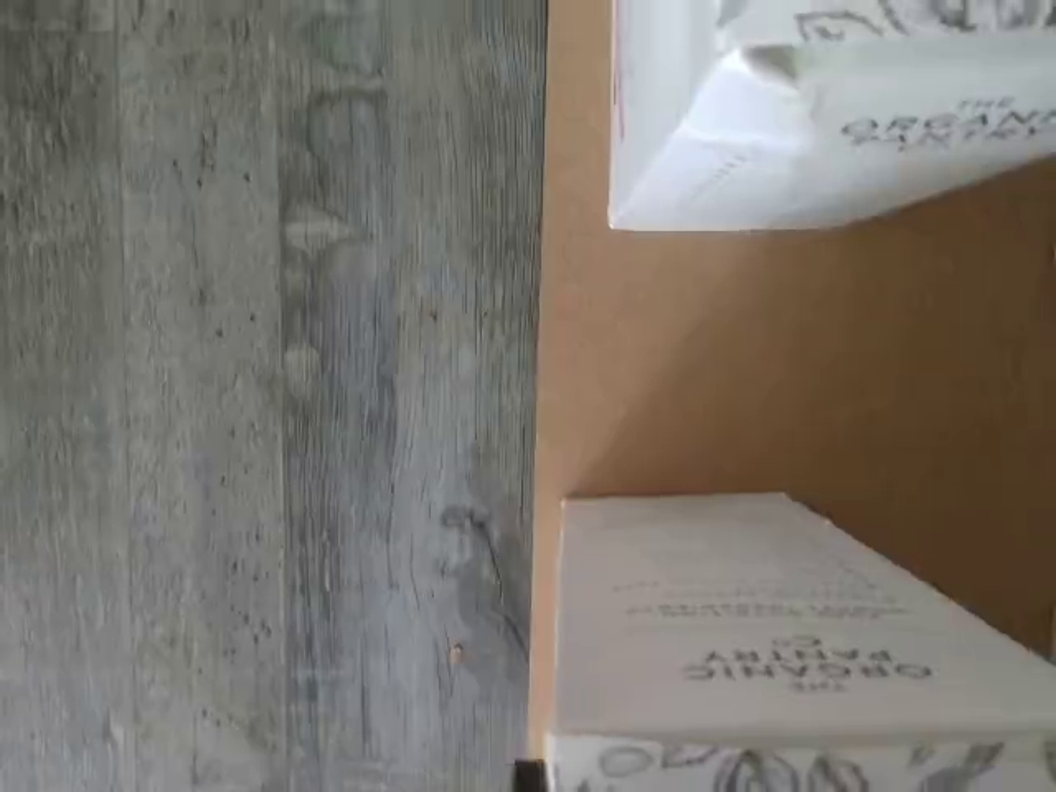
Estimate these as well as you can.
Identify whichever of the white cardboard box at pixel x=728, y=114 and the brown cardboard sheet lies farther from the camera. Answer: It's the brown cardboard sheet.
